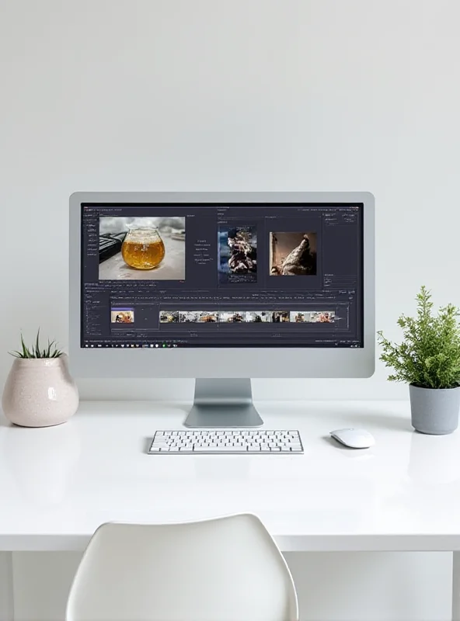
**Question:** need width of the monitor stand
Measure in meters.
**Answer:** 0.12m

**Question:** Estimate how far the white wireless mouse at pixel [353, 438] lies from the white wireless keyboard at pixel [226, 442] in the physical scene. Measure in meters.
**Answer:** 0.23m

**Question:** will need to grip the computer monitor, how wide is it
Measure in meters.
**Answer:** 0.59m

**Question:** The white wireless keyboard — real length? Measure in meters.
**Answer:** 0.27m

